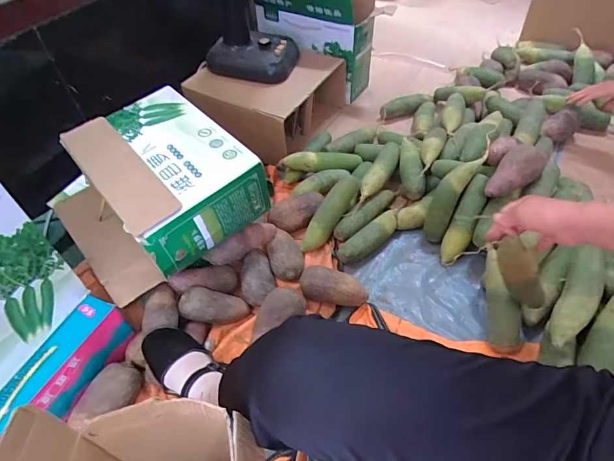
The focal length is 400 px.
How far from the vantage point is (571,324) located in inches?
27.19

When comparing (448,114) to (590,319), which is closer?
(590,319)

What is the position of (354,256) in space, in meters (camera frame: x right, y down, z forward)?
(0.107, 0.059, 0.907)

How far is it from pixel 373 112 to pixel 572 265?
0.836m

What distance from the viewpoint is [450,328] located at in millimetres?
820

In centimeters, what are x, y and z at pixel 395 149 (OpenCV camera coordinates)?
(24.3, -22.0, 108.9)

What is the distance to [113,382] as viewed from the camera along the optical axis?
69.2cm

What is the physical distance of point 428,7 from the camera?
210.2 centimetres

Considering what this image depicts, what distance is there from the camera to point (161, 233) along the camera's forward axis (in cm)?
67.2

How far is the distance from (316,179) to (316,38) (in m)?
0.513

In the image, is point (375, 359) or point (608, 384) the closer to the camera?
point (375, 359)

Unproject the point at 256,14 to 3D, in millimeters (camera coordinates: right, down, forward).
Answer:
(-164, -703, 1301)

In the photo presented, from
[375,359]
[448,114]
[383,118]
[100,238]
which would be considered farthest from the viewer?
[383,118]

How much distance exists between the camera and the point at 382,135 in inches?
46.43

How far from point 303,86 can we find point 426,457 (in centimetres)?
98.0

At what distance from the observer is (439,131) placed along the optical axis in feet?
3.546

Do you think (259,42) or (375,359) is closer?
(375,359)

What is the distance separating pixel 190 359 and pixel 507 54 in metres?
1.506

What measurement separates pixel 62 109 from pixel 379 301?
869 mm

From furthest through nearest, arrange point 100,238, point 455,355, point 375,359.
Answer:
point 100,238, point 455,355, point 375,359

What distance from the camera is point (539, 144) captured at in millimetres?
1058

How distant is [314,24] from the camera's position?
1229mm

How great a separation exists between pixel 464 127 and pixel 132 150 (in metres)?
0.816
